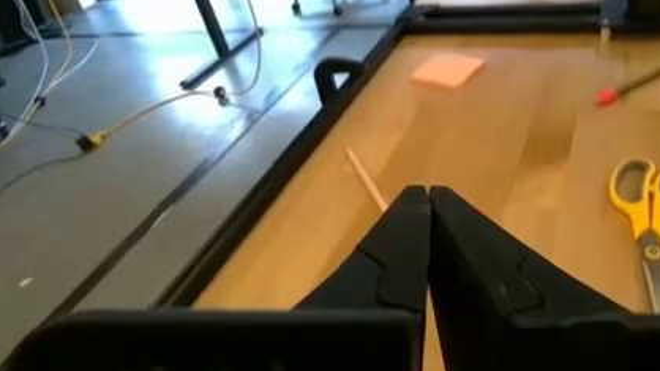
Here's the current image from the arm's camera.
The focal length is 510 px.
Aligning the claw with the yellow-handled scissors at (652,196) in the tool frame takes 22.6 centimetres right and 15.5 centimetres down.
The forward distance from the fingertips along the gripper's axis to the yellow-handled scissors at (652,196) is 30.2 centimetres.
